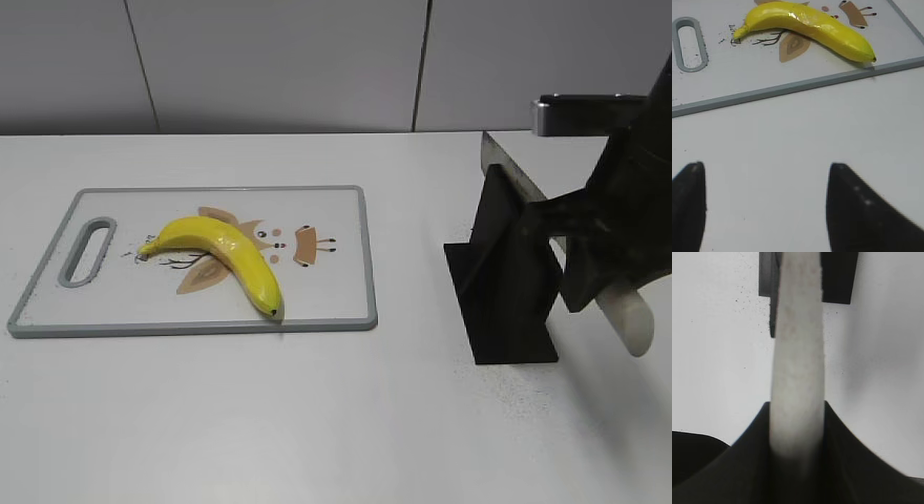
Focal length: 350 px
Q: Is the board @ x=745, y=77 within 0.04 meters of the gripper's line of approach? (yes/no)
A: no
Q: Tell me the along-axis distance from the gripper's tips to the board @ x=745, y=77. A rough figure will do.
A: Something like 0.33 meters.
